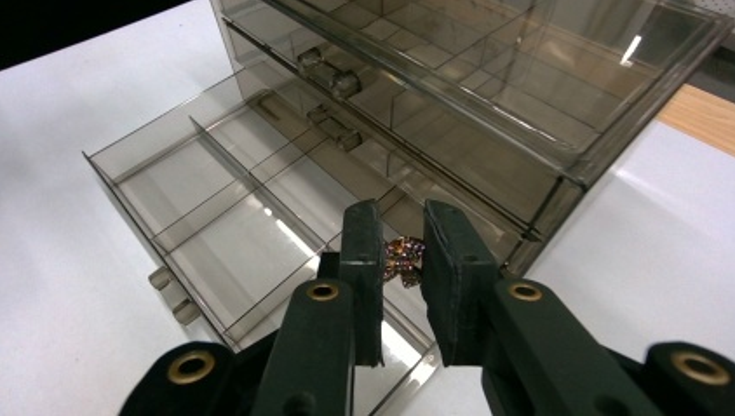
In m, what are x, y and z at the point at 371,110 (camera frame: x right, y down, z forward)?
(0.002, -0.044, 0.173)

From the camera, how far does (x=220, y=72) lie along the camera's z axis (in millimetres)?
318

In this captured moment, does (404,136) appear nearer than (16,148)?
Yes

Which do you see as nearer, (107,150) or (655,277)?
(655,277)

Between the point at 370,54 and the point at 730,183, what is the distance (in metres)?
0.251

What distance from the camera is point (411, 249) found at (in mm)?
93

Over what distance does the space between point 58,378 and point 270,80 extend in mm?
190

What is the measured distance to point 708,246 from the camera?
0.214 metres

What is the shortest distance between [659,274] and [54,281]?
333 millimetres

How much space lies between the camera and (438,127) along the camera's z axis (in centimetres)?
14.7

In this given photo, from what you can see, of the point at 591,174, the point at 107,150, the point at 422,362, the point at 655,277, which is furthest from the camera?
the point at 107,150

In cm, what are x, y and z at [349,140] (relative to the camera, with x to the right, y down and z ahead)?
(-0.9, -3.4, 19.1)

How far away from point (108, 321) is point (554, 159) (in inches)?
8.67

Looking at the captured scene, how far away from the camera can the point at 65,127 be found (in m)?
0.283

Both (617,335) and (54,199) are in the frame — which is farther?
(54,199)

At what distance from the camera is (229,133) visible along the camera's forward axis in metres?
0.274

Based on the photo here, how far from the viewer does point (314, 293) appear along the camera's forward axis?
2.78 inches

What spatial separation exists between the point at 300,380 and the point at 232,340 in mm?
156

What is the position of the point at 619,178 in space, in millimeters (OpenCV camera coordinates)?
(163, -19, 243)

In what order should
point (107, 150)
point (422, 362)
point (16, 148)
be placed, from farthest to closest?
point (16, 148) → point (107, 150) → point (422, 362)

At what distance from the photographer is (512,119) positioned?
12.6 cm

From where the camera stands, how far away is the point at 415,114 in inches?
5.99

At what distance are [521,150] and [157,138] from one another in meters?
0.233
